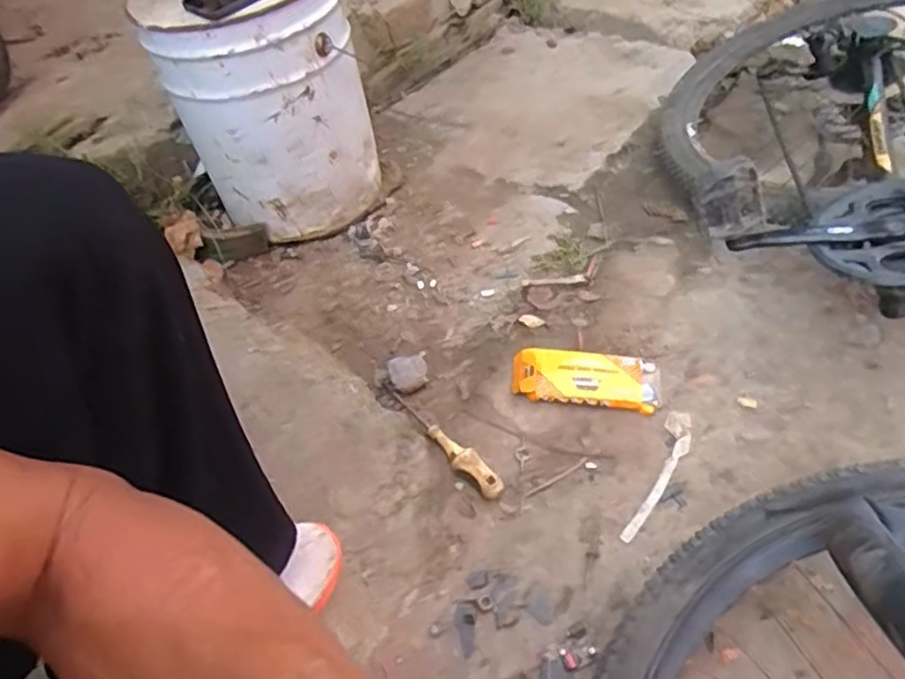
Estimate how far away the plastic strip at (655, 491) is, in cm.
79.1
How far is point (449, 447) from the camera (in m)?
0.828
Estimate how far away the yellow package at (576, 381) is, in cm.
88.6
